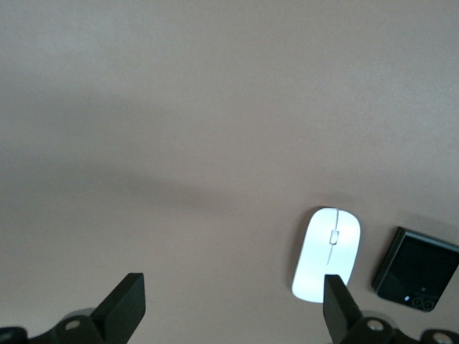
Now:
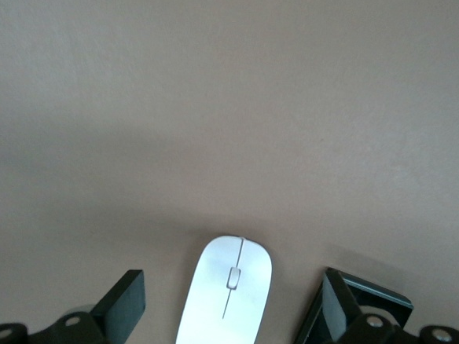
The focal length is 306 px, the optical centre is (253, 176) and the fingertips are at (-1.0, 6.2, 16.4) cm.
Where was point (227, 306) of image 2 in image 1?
[330, 256]
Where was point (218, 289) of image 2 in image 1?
[323, 245]
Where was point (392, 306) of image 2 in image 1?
[448, 252]
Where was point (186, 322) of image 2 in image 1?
[302, 268]
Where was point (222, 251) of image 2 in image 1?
[324, 220]
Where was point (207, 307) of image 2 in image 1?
[316, 257]
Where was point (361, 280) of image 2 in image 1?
[424, 235]
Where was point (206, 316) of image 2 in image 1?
[315, 263]
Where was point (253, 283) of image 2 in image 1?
[347, 240]
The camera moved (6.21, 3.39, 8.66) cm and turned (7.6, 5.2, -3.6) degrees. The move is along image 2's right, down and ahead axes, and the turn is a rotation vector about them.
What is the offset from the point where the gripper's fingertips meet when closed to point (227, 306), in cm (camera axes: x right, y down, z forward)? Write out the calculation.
Match in image 1: (330, 256)
Lens distortion: small
Corrected for the turn = (330, 256) rotated by (-7.6, -5.2, 3.6) degrees = (297, 303)
Disparity in x = 297 - 227 = 70 px
Pixels from centre = 297 - 253 = 44 px
Depth = (focal length × move right - pixels from centre × move ahead) / disparity = (306 × 6.21 - 44 × 8.66) / 70 = (1900.26 - 381.04) / 70 = 1519.22 / 70 = 21.7 cm
Right of the camera = (x - centre x) × depth / focal length = (227 - 253) × 21.7 / 306 = -1.8 cm
Down from the camera = (y - centre y) × depth / focal length = (306 - 176) × 21.7 / 306 = 9.2 cm
Offset = (right, down, depth) - fingertips = (-1.8, 9.2, 21.7) - (-1.0, 6.2, 16.4) = (-0.8, 3.0, 5.3) cm
Between the fingers? no
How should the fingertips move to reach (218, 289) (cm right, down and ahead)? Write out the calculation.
Match in image 1: (323, 245)
Lens distortion: small
Corrected for the turn = (323, 245) rotated by (-7.6, -5.2, 3.6) degrees = (291, 291)
Disparity in x = 291 - 218 = 73 px
Pixels from centre = 291 - 253 = 38 px
Depth = (focal length × move right - pixels from centre × move ahead) / disparity = (306 × 6.21 - 38 × 8.66) / 73 = (1900.26 - 329.08) / 73 = 1571.18 / 73 = 21.5 cm
Right of the camera = (x - centre x) × depth / focal length = (218 - 253) × 21.5 / 306 = -2.5 cm
Down from the camera = (y - centre y) × depth / focal length = (289 - 176) × 21.5 / 306 = 7.9 cm
Offset = (right, down, depth) - fingertips = (-2.5, 7.9, 21.5) - (-1.0, 6.2, 16.4) = (-1.5, 1.7, 5.1) cm
Between the fingers? no
